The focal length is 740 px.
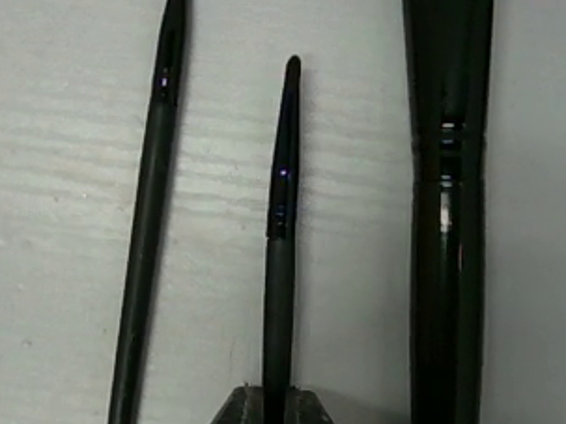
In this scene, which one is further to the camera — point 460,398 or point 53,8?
point 53,8

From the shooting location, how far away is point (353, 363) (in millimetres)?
149

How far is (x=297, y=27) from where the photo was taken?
0.16 m

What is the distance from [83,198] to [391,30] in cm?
7.2

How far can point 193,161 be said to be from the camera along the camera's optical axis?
0.509 ft

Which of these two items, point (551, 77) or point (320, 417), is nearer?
point (320, 417)

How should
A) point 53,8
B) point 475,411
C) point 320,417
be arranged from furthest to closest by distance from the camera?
1. point 53,8
2. point 475,411
3. point 320,417

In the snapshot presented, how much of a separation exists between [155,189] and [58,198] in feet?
0.07

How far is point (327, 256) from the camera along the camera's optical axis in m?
0.15

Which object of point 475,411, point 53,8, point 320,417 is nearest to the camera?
point 320,417

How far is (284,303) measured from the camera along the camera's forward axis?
149mm

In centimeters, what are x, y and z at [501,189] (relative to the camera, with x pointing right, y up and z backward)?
(4.4, 0.4, -15.0)

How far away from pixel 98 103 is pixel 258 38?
36 mm

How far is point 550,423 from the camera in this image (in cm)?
14.5

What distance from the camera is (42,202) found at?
157 millimetres

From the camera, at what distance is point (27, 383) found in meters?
0.15

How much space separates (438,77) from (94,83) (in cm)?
7.0

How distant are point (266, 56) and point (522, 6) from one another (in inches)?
2.04

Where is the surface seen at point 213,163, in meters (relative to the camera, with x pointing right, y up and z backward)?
(-0.014, 0.010, -0.155)

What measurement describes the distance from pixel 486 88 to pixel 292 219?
0.04 m

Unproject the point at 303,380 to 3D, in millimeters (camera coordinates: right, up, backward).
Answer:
(4, -35, -150)

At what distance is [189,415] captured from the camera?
0.496 feet
